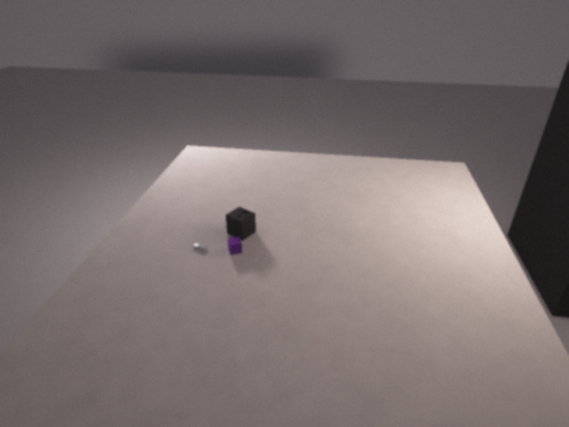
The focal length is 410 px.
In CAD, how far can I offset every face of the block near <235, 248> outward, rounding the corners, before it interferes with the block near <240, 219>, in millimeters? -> 25
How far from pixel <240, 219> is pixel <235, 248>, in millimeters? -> 86
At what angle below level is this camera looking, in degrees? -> 32
